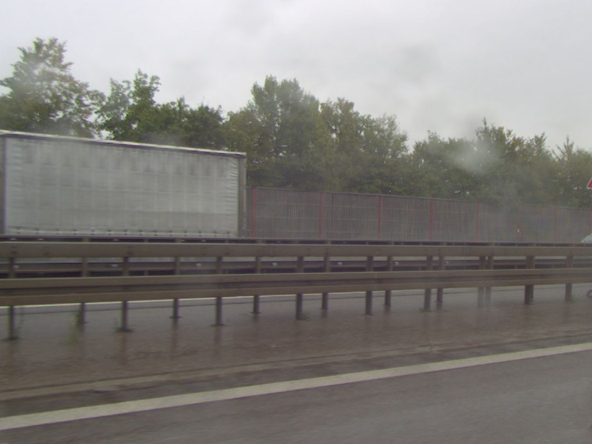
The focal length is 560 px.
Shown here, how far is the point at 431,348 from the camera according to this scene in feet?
23.9

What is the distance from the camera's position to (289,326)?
8.38 meters

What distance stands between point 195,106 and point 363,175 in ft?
36.5

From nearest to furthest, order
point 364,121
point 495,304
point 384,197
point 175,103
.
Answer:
point 495,304 < point 175,103 < point 384,197 < point 364,121

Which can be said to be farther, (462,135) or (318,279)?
(462,135)

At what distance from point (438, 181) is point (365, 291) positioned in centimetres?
3100

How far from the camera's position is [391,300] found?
10.6 meters

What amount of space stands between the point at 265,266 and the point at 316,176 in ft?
73.9

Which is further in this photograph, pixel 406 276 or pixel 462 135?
pixel 462 135

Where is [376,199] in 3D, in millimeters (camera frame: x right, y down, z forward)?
(4846, -1304, 33175)

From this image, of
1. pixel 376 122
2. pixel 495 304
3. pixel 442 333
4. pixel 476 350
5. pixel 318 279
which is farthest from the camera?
pixel 376 122

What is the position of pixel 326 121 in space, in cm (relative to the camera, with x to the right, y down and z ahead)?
(204, -629, 3664)

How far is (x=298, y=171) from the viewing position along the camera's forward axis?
3350 cm

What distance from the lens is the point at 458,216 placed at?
3616 cm

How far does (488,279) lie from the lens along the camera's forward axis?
10.3 meters

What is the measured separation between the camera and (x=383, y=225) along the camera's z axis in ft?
110

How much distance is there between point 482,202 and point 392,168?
22.8 ft

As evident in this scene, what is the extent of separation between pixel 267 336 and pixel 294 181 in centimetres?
2464

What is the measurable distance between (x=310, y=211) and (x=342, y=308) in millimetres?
21603

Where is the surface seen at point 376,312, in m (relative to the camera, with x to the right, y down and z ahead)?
(1.35, 1.45, 9.31)

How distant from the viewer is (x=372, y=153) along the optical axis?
35962mm

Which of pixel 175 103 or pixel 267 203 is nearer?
pixel 267 203

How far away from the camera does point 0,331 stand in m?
7.36
